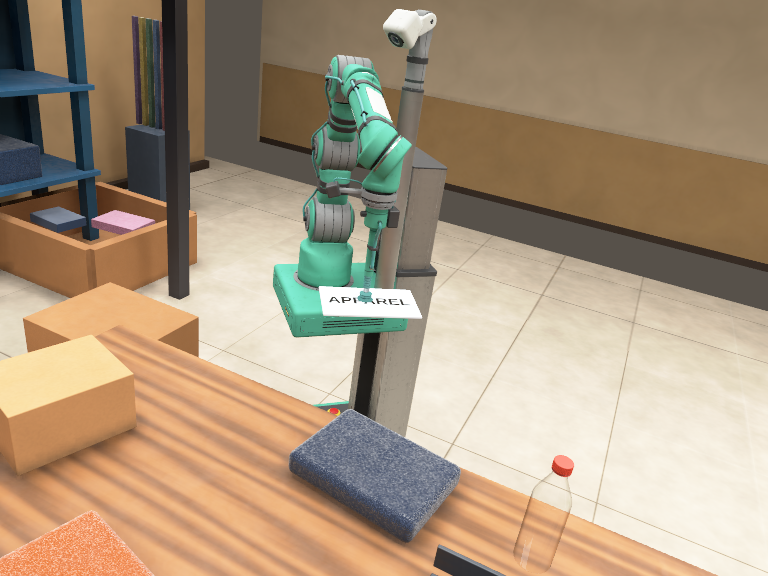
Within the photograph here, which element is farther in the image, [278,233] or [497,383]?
[278,233]

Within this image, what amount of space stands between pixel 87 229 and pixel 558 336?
2.960 m

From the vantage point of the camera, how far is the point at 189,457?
1.164m

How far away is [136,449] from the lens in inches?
45.83

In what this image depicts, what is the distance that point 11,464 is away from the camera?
107.4 centimetres

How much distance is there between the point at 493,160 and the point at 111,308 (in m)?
4.140

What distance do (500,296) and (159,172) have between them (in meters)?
2.459

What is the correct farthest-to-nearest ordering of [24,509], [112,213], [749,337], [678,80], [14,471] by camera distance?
[678,80], [749,337], [112,213], [14,471], [24,509]

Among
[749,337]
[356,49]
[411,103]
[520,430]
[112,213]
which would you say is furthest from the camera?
[356,49]

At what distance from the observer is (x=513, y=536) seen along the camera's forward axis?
3.587 feet

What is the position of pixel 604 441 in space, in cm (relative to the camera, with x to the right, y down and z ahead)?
(98.5, 68.5, 269.8)

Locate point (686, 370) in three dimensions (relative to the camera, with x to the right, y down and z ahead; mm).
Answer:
(1693, 462, 3381)

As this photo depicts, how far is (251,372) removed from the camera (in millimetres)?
2815

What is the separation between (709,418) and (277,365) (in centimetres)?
213.3

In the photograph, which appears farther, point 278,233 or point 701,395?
point 278,233

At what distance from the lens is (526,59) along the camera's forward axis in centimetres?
535.3

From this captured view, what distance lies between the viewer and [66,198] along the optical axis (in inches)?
146.98

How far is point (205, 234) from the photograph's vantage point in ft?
13.851

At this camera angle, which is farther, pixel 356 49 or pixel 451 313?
pixel 356 49

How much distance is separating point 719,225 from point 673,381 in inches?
98.33

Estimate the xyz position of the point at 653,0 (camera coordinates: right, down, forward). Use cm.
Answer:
(214.1, -228.4, 480.0)

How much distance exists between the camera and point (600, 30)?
5030 millimetres

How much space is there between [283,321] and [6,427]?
2.250m
